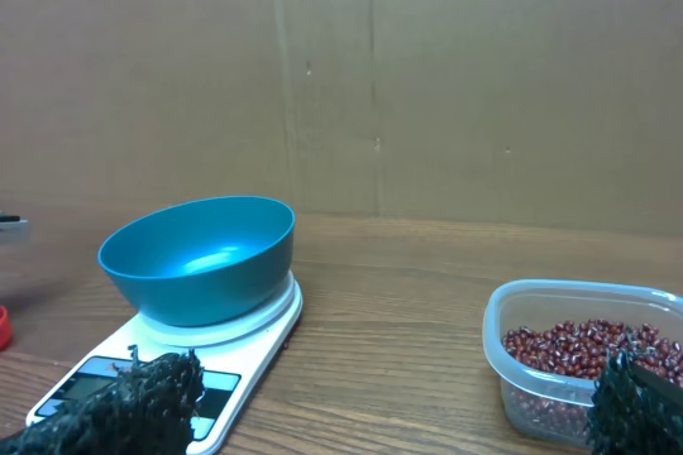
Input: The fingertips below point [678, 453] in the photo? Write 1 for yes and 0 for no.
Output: 0
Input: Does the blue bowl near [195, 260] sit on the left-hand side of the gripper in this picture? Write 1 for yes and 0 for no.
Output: 1
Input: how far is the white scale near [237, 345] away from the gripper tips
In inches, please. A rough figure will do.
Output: 12 inches
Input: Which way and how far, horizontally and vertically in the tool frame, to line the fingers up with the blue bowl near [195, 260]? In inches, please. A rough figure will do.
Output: 9 inches to the left / 6 inches down
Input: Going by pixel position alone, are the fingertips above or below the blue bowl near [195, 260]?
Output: below
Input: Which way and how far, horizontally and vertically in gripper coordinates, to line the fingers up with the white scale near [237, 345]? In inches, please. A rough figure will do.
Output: 6 inches to the left / 7 inches down
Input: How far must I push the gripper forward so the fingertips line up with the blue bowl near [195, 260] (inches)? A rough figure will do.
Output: 12 inches
